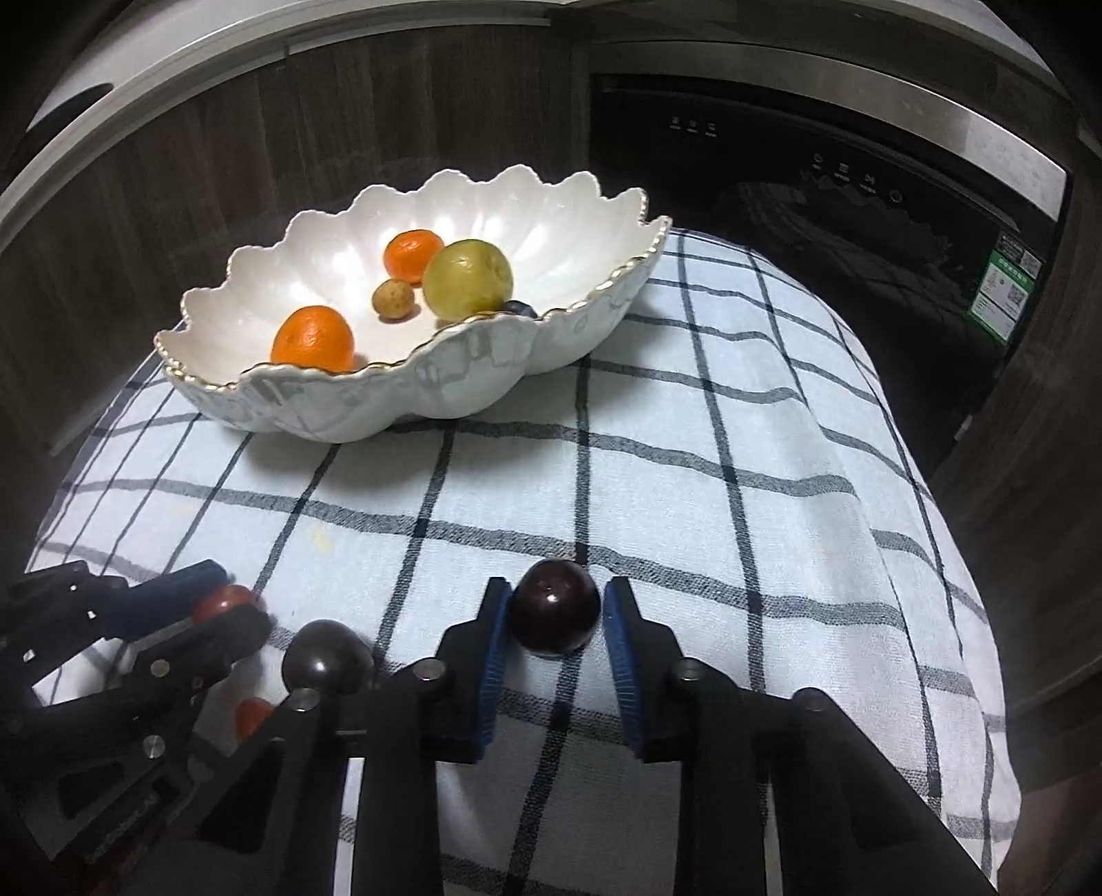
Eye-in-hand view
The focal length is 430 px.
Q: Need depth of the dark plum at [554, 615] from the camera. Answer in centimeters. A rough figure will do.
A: 11 centimeters
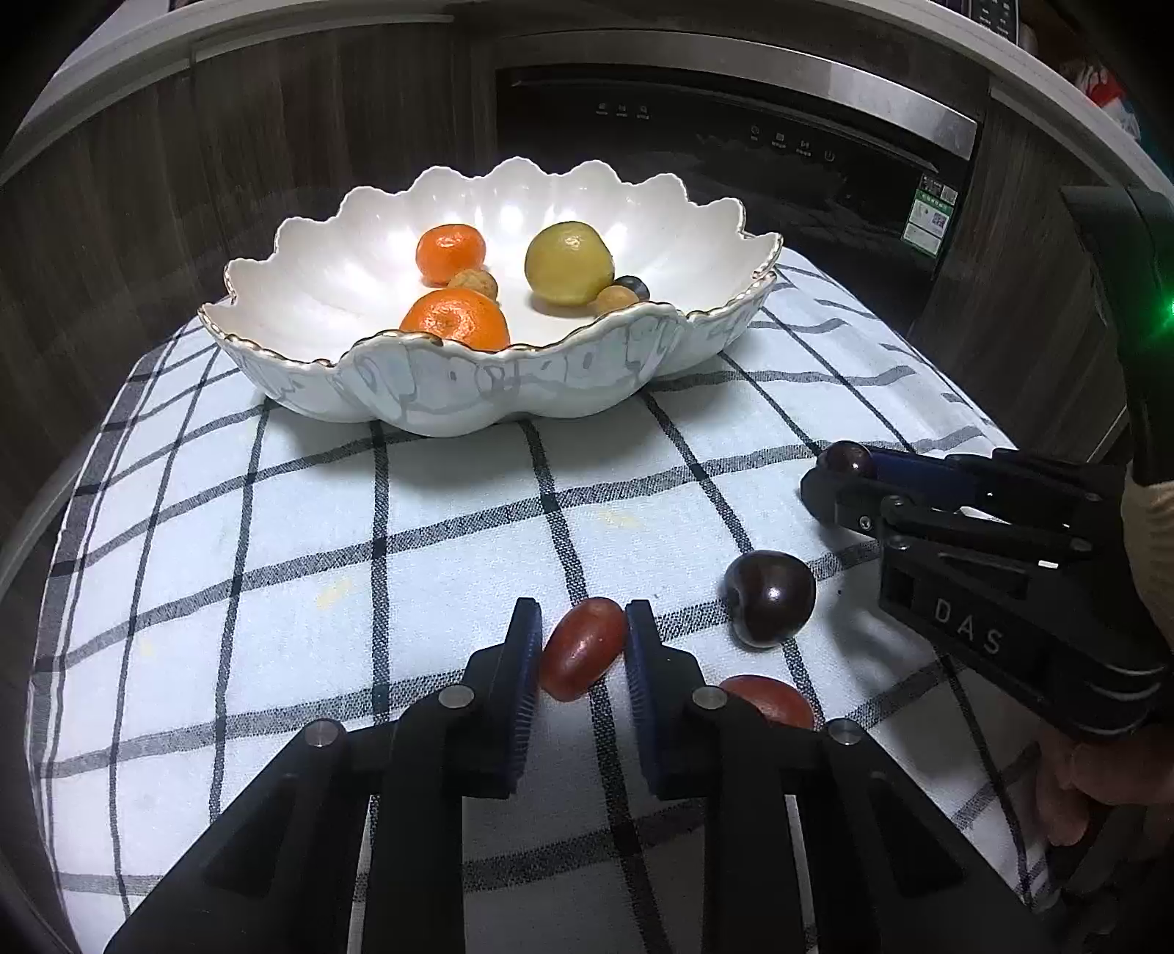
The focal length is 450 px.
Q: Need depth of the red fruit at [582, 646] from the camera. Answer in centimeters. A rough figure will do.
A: 11 centimeters
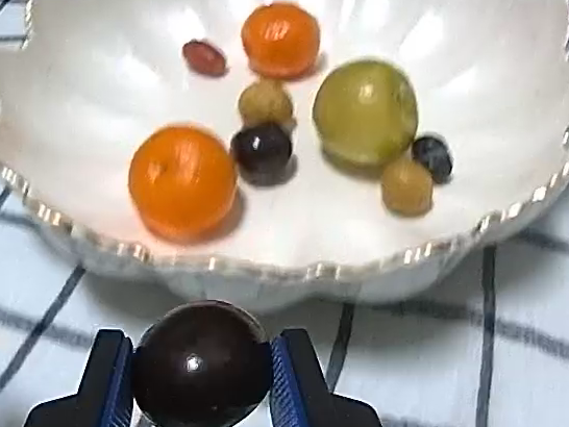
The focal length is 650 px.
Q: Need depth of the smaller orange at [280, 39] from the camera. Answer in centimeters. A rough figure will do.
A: 33 centimeters
